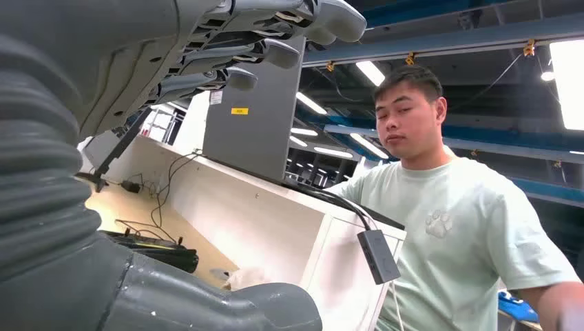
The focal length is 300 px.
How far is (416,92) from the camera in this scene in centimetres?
61.8
